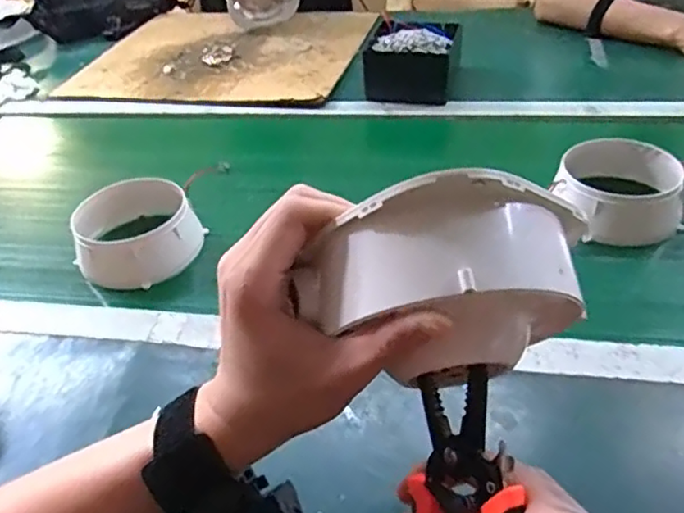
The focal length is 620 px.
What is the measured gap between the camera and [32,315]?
22.69 inches

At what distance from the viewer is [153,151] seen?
34.44 inches

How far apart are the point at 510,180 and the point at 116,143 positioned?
0.756 m

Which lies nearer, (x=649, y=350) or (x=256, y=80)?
(x=649, y=350)

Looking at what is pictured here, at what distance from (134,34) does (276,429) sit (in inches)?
43.04

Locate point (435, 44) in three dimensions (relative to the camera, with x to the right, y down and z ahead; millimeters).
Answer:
(126, -287, 838)

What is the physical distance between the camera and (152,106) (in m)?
0.923

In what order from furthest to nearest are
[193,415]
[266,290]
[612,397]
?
[612,397] → [193,415] → [266,290]

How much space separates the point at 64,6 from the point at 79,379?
0.925m

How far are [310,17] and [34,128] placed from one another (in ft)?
1.741

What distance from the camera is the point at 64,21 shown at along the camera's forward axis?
3.779ft

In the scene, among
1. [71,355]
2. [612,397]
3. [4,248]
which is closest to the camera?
[612,397]

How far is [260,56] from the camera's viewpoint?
3.375 ft

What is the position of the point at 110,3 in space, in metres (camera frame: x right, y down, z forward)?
(-0.448, -0.489, 1.196)

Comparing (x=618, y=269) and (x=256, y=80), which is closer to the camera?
(x=618, y=269)

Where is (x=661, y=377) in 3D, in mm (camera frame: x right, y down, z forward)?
(237, 90, 459)

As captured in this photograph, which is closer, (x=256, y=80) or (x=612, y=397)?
(x=612, y=397)

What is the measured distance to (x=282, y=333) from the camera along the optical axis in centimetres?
27.8

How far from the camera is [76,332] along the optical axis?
1.812 ft

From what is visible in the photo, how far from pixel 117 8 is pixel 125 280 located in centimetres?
81.5

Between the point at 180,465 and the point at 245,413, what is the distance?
0.138 ft

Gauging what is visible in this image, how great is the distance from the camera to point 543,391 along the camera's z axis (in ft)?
1.510

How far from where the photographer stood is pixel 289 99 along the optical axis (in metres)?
0.882
